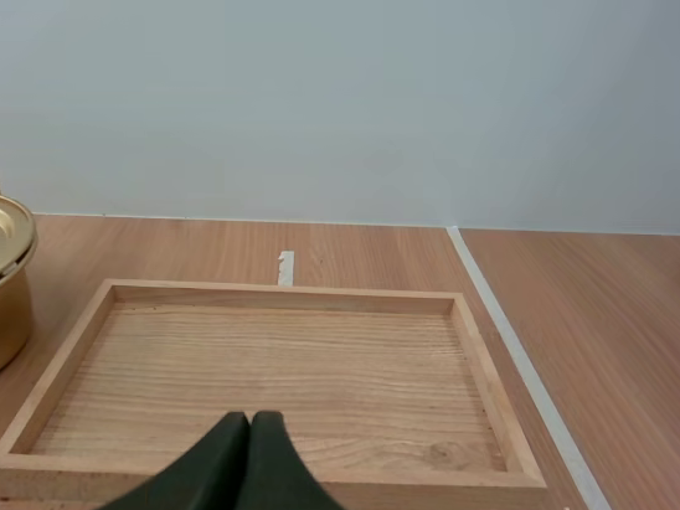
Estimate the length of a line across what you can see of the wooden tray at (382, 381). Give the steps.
Actual span ~ 26.0 cm
Edge pixels: (34, 387), (510, 407)
Span in the image = sqrt((510 - 34)**2 + (407 - 387)**2) = 476 px
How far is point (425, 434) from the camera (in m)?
0.26
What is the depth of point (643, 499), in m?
0.24
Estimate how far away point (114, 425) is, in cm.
26.0
